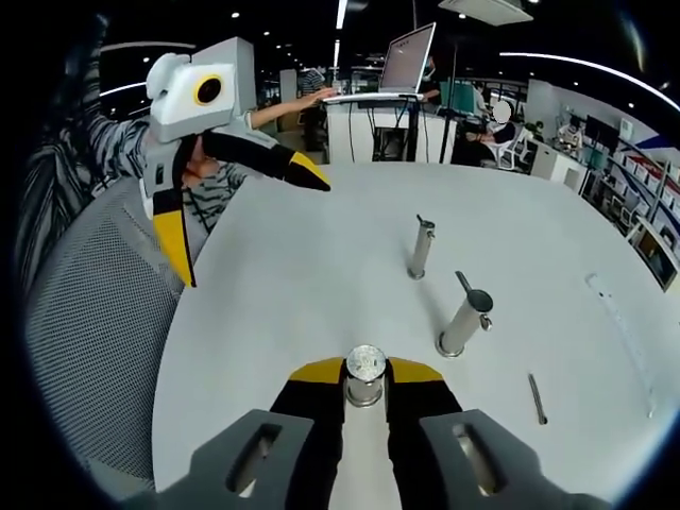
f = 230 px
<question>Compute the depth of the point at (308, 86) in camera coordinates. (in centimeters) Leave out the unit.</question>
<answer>289</answer>
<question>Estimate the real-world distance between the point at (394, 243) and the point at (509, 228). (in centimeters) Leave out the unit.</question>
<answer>21</answer>
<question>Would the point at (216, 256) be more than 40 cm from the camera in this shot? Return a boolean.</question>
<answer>false</answer>
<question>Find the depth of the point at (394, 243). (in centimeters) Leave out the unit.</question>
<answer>27</answer>
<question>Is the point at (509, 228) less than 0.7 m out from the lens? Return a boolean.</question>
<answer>true</answer>
